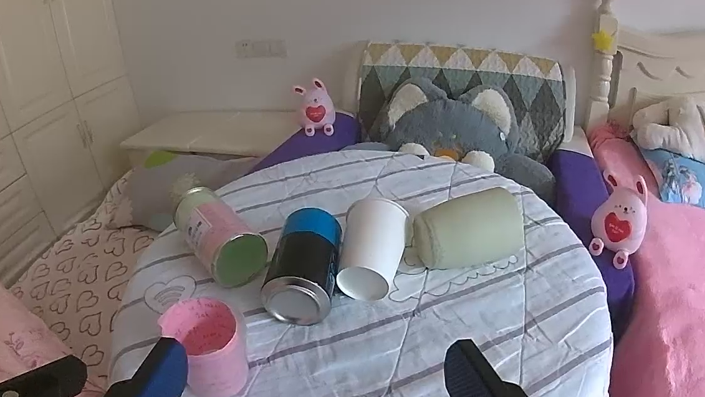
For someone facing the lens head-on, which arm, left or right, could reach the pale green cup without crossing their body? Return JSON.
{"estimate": "left"}
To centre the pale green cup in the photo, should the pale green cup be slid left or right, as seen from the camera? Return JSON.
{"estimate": "left"}
